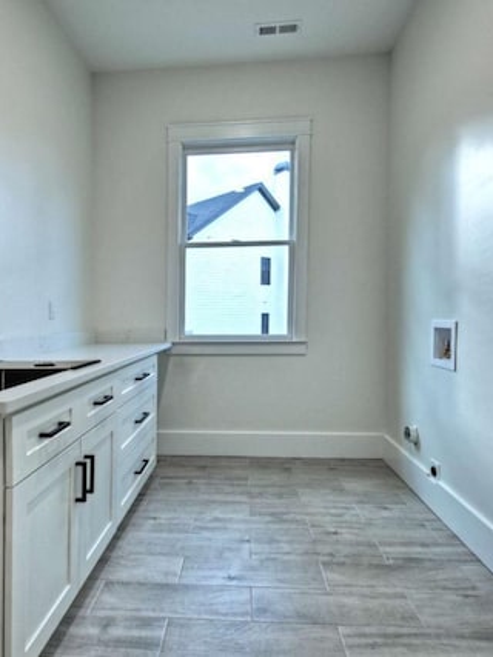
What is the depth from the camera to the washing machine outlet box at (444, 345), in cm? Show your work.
Opposite edges: (445, 319), (443, 368)
True size across the view: about 26.0 cm
Size in the image = sqrt((445 - 443)^2 + (368 - 319)^2) = 49 px
Focal length: about 440 px
Depth = focal length * true size / size in the image = 440 * 26.0 / 49 = 233.5 cm
